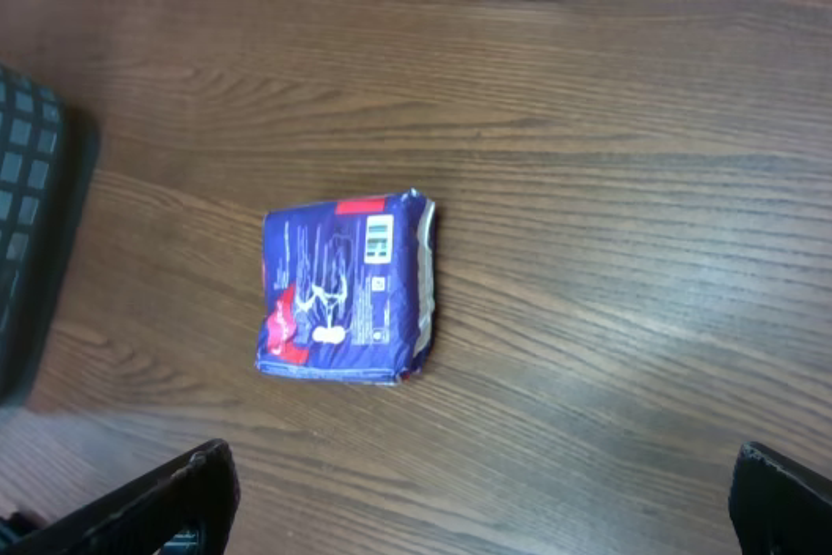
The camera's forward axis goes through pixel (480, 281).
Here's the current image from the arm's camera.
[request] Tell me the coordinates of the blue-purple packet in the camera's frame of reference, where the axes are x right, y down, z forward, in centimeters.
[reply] (-8.8, 3.2, 33.7)
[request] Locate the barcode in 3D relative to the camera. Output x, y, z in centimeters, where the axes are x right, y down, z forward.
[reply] (-6.8, -4.0, 34.3)
